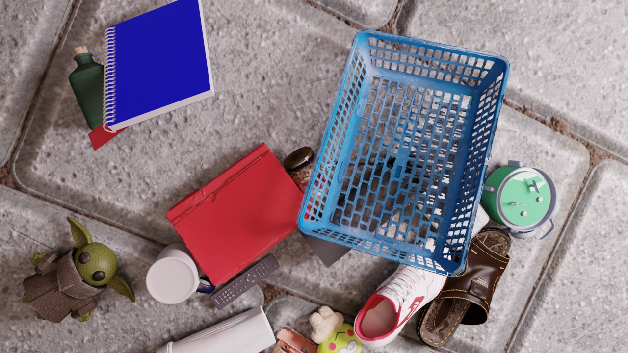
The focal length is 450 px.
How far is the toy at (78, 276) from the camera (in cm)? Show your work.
Endpoints: (23, 282), (134, 301)
True span ≈ 18.8 cm
Span in the image = √((134 - 23)² + (301 - 282)²) = 113 px
Distance from the camera = focal length × true span / span in the image = 450 × 18.8 / 113 = 74.9 cm
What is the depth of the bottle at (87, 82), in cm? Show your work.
Endpoints: (86, 47), (86, 121)
True span ≈ 12.2 cm
Span in the image = 121 - 47 = 74 px
Distance from the camera = focal length × true span / span in the image = 450 × 12.2 / 74 = 74.2 cm
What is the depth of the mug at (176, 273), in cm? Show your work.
Endpoints: (172, 243), (209, 293)
True span ≈ 10.5 cm
Span in the image = √((209 - 172)² + (293 - 243)²) = 62 px
Distance from the camera = focal length × true span / span in the image = 450 × 10.5 / 62 = 76.2 cm
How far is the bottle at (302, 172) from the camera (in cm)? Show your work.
Endpoints: (284, 158), (306, 189)
True span ≈ 6.7 cm
Span in the image = √((306 - 284)² + (189 - 158)²) = 38 px
Distance from the camera = focal length × true span / span in the image = 450 × 6.7 / 38 = 79.3 cm
